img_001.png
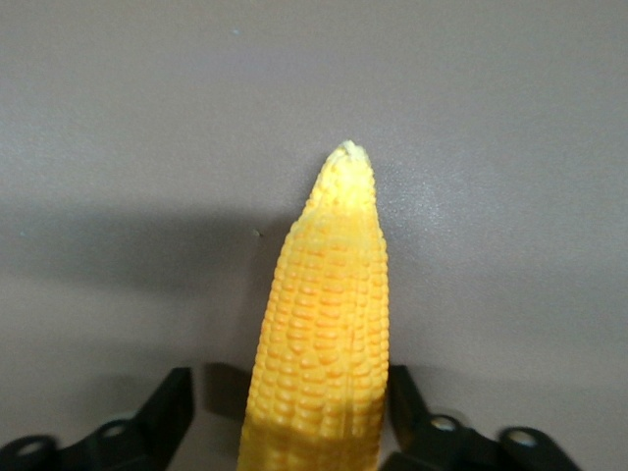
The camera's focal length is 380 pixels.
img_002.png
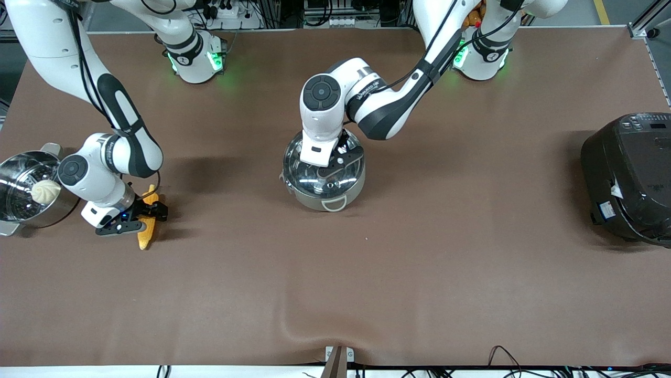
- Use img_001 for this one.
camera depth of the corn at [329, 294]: 4.6 inches.
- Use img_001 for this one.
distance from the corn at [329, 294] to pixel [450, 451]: 2.1 inches.
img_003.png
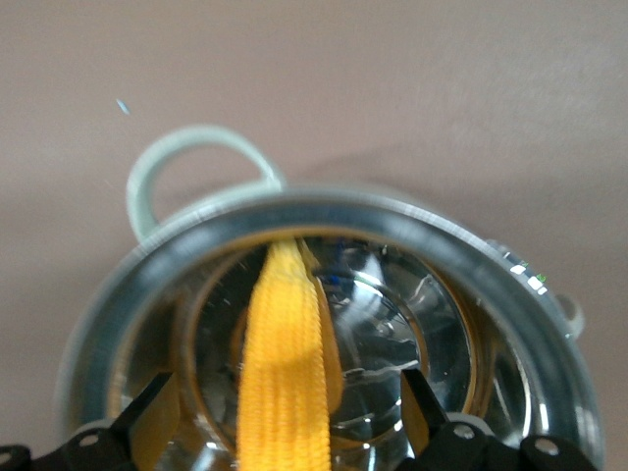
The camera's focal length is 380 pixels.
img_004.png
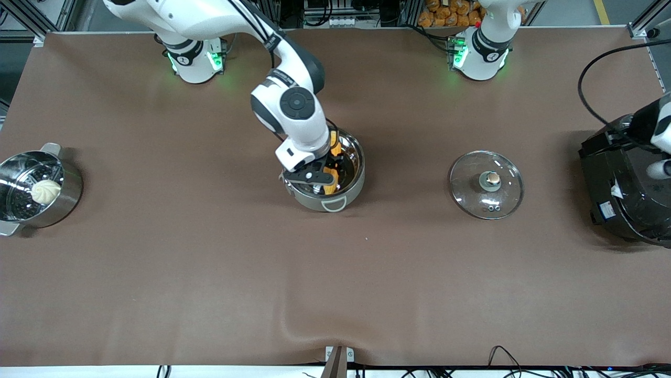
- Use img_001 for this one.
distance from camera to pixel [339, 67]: 5.8 inches.
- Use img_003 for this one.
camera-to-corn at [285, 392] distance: 6.8 inches.
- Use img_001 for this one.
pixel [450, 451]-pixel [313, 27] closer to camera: Pixel [450, 451].
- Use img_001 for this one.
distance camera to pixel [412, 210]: 5.9 inches.
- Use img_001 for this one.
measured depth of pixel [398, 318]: 6.0 inches.
